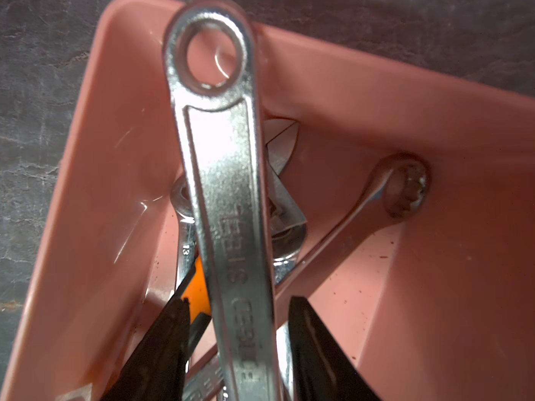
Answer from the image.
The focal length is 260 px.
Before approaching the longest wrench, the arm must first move 0 cm left and 5 cm up.
